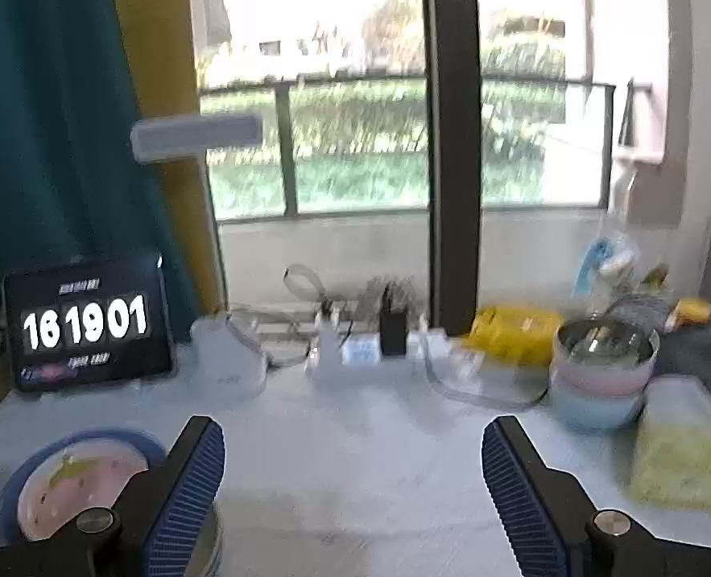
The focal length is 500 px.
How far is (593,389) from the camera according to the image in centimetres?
45.2

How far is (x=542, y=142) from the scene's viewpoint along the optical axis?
7.062 ft

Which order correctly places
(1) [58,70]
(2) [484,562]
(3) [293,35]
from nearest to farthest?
(2) [484,562] → (1) [58,70] → (3) [293,35]

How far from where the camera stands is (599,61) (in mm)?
1978

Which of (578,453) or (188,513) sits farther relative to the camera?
(578,453)

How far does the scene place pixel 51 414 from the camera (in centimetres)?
55.7

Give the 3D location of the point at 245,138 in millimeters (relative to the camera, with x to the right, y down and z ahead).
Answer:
(-126, -172, 540)

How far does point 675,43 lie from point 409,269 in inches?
65.76

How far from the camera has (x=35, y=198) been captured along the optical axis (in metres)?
0.59

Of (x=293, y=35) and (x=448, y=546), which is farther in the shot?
(x=293, y=35)

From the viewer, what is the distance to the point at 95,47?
1.594 ft

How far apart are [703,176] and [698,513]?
223.7 cm

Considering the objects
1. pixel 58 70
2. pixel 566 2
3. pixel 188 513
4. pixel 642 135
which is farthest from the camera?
pixel 642 135

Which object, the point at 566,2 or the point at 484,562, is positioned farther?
the point at 566,2

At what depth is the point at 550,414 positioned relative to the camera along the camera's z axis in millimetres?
542

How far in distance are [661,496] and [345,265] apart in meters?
1.86

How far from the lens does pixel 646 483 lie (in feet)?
1.26

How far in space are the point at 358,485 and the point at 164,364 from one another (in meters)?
0.33

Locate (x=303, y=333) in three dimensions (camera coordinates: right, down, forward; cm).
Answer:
(-7.6, 6.7, 73.1)

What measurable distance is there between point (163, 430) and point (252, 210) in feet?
5.85

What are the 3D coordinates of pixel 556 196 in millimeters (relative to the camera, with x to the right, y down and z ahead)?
(980, -448, 2248)

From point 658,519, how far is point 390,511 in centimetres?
26.1

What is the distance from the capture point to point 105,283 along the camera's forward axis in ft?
2.05
